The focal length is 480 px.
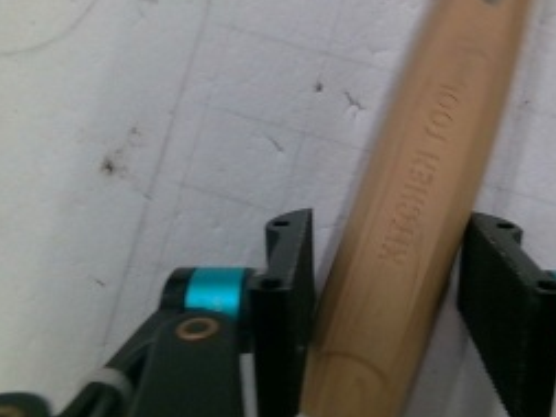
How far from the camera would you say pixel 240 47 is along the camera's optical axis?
116 millimetres

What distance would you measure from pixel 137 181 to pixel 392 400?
0.246 feet

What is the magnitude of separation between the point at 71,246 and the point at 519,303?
0.097 m

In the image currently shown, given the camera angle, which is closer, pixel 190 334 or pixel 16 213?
pixel 190 334

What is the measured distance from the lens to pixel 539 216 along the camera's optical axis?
0.102 m

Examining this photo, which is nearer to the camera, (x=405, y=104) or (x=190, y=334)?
(x=190, y=334)

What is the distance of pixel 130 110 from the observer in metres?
0.118

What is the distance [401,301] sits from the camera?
0.078m

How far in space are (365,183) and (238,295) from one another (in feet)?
0.105

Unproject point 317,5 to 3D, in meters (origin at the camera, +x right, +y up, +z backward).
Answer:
(0.010, 0.048, -0.115)

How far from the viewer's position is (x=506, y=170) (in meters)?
0.104

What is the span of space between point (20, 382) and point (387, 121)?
0.329ft

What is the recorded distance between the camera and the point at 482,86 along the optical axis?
84 millimetres

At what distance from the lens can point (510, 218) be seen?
0.339 ft

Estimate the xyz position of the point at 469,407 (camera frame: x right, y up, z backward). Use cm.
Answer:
(4.3, -4.5, -10.1)

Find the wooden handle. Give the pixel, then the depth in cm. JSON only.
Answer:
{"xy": [416, 216], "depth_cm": 8.0}

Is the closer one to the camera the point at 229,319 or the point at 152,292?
the point at 229,319

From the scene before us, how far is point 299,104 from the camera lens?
4.44 inches
